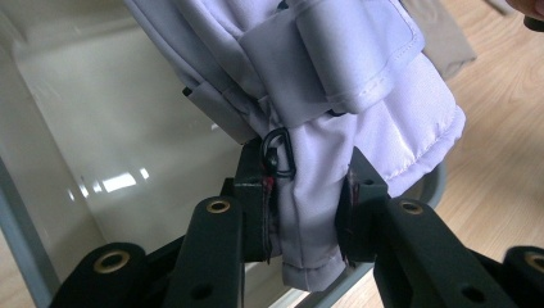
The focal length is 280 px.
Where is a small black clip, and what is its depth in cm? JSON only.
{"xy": [279, 134], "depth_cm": 8.4}
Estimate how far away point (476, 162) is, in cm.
29.4
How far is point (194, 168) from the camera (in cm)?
20.3
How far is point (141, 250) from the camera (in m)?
0.061
